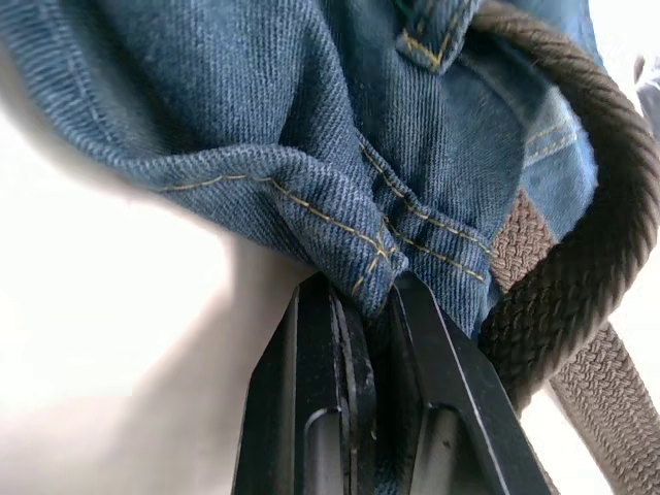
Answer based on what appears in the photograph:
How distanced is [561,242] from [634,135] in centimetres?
2.6

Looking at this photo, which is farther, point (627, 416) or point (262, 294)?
point (627, 416)

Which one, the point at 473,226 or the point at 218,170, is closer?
the point at 218,170

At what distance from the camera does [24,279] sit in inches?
2.75

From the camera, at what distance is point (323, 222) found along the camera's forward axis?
7.6 centimetres

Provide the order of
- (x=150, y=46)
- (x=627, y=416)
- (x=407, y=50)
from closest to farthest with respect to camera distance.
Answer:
(x=150, y=46)
(x=407, y=50)
(x=627, y=416)

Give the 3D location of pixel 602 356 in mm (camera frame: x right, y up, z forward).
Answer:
(102, -42, 148)

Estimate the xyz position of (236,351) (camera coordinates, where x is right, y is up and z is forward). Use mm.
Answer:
(-21, -24, 91)

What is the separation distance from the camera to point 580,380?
150mm

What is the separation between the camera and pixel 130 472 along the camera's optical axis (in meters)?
0.08

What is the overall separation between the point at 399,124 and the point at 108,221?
6.6 cm

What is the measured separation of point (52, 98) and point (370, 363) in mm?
69

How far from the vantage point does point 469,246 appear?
9.9cm

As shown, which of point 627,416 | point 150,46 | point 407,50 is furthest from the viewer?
point 627,416

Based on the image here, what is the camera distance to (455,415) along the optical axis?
56 mm

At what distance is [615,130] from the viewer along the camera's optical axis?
0.08 metres

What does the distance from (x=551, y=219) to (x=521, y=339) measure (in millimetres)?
63

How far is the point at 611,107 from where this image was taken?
0.08 m

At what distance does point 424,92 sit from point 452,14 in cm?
1.7

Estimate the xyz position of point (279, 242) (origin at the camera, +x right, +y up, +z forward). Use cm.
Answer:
(-1.1, 0.0, 8.5)

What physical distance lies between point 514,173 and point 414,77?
38mm

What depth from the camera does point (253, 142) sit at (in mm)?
76

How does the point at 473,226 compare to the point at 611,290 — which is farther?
the point at 473,226
